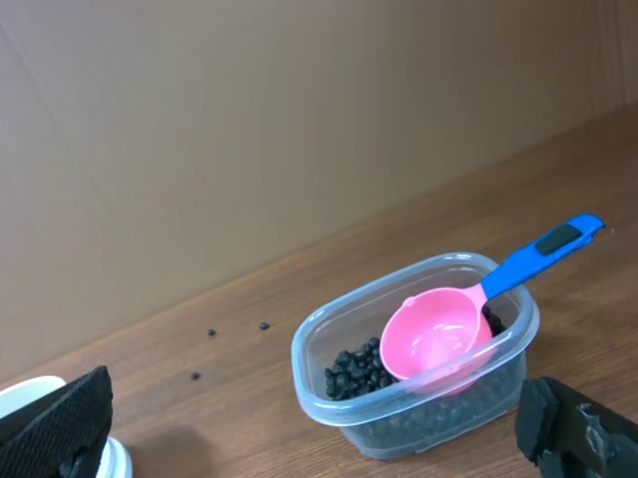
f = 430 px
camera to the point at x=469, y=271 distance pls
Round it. 0.32m.
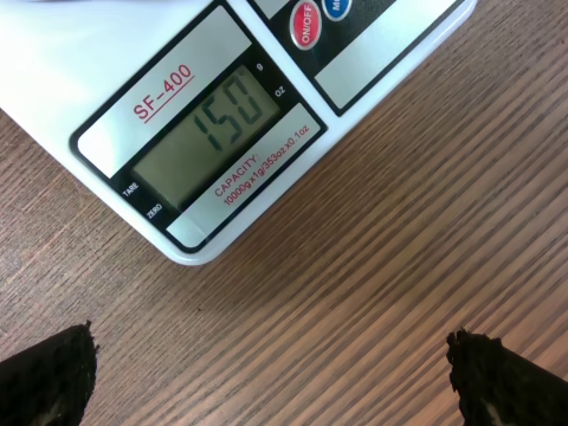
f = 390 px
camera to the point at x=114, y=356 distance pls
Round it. 0.16m.
